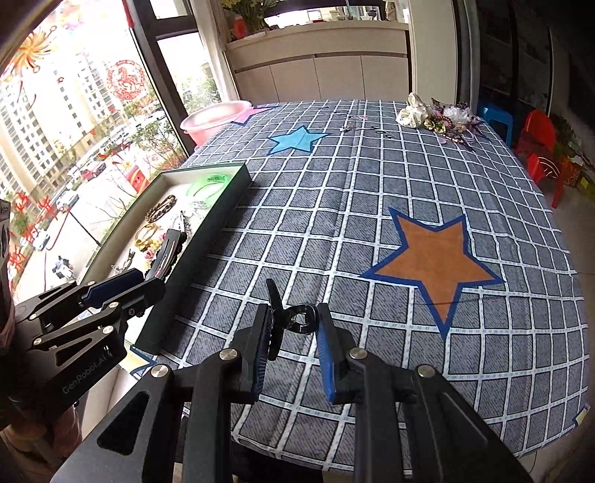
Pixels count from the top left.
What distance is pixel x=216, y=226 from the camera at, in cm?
approx. 28.3 centimetres

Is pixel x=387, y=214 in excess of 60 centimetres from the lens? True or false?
false

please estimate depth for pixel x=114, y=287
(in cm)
approx. 14.4 centimetres

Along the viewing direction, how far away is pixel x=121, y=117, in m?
approx. 0.730 metres

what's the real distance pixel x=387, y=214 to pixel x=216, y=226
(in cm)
approx. 21.2 centimetres

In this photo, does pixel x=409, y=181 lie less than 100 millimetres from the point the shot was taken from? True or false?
false

